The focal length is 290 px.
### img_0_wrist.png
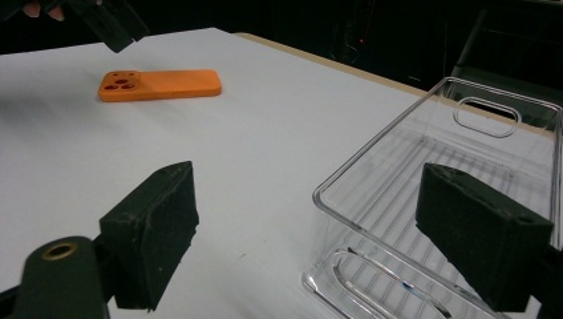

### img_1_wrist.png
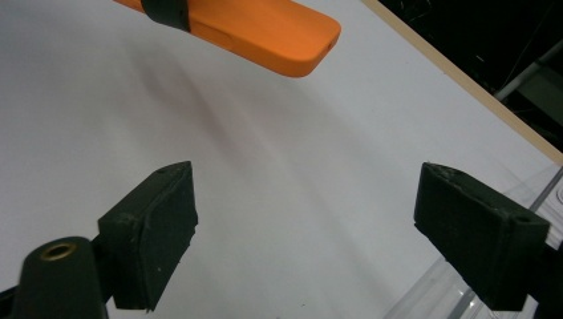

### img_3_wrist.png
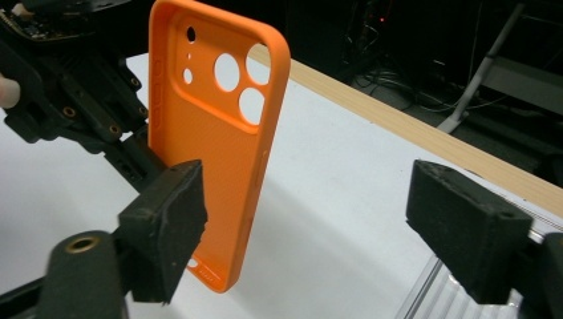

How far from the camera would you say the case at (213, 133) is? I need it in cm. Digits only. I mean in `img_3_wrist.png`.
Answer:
14.5
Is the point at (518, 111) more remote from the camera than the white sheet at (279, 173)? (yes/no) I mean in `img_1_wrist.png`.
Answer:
yes
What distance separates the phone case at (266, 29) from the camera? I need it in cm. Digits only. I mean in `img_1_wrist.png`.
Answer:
15.3
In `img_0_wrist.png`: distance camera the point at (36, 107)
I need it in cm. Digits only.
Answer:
33.6
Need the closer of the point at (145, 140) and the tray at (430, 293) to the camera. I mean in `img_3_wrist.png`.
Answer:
point at (145, 140)
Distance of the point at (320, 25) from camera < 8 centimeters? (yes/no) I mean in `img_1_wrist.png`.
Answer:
no
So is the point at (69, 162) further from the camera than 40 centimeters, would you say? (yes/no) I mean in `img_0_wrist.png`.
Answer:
no
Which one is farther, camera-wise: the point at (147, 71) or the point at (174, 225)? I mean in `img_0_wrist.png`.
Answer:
point at (147, 71)
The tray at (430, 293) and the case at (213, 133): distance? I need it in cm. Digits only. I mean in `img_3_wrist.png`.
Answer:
22.5
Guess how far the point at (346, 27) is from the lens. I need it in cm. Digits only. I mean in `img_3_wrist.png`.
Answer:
162.6
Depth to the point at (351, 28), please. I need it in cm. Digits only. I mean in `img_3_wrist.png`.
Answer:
170.5
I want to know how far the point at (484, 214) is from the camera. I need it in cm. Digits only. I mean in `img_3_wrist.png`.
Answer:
6.6
